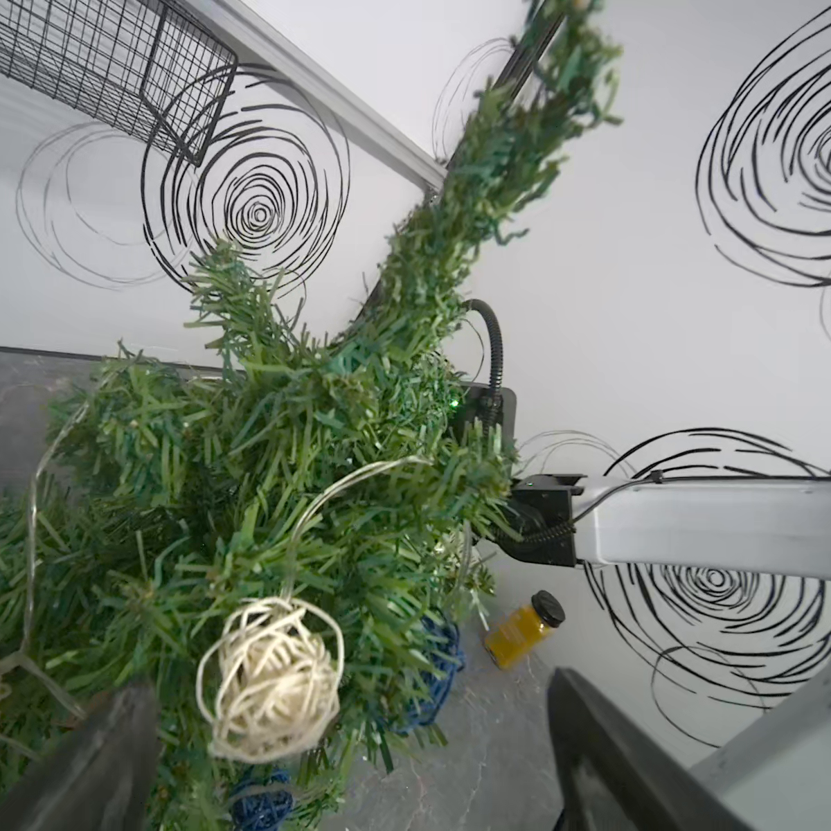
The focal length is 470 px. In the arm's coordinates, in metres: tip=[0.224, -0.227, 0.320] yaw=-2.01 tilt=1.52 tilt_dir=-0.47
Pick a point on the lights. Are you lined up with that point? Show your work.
Lights: at (272, 684)
Going straight down, the gripper lands at: (308, 727)
Error right in the image ≈ -0.010 m
Error up in the image ≈ 0.006 m
Image right, in the arm's axes = (cos(yaw), sin(yaw)) = (cos(-2.01), sin(-2.01)) = (-0.425, -0.905)
Image up, in the arm's axes = (-sin(yaw), cos(yaw)) = (0.905, -0.425)
Move = error right · image right + error up · image up = -0.010 · (-0.425, -0.905) + 0.006 · (0.905, -0.425) = (0.010, 0.007) m
Target = tip + move = (0.224, -0.227) + (0.010, 0.007) = (0.234, -0.220) m
Length of the move = √(0.010² + 0.007²) = 0.012 m
Lined up (within 0.02 m)? 0.012 < 0.02, so yes
